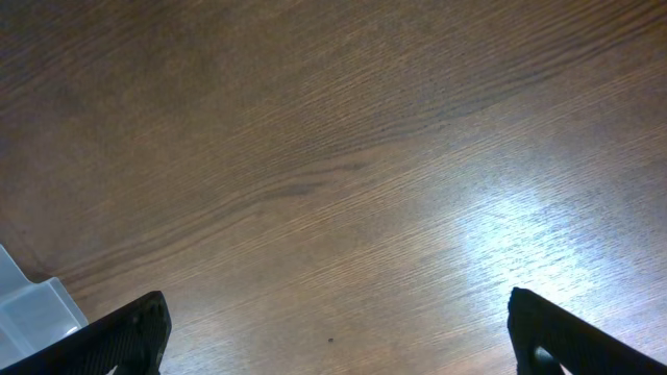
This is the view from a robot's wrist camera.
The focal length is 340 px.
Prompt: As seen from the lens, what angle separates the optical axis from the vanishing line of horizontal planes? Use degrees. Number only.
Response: 75

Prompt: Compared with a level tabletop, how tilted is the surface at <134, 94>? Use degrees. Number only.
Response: 0

